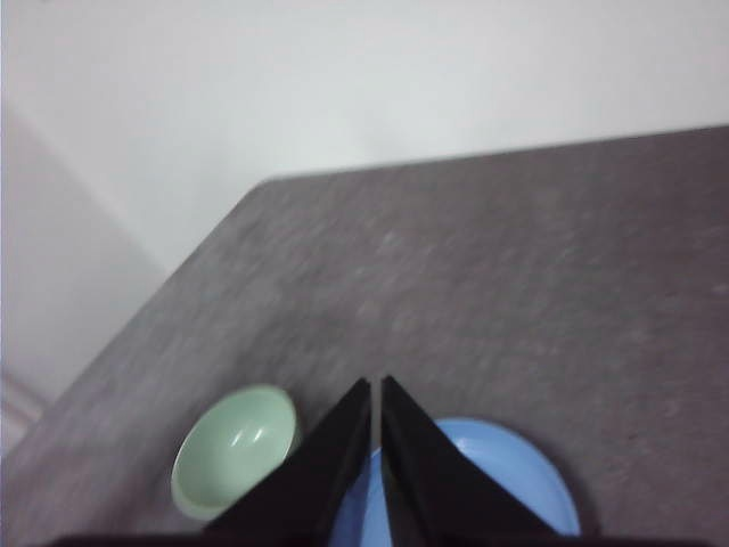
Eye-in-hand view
Q1. Distance of point 669,512 from the lens in cm? A rough figure will do.
A1. 37 centimeters.

Q2. Distance of point 664,150 from the lens in cm? A rough figure will do.
A2. 65 centimeters.

Q3. Distance of point 16,58 from the lens in cm? A rough figure will do.
A3. 109 centimeters.

